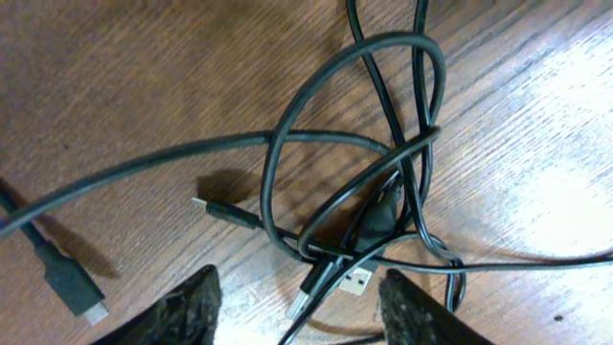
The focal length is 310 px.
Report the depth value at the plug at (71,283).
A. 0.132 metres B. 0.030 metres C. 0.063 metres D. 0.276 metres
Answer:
A.
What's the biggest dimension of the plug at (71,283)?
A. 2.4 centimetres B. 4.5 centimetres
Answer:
B.
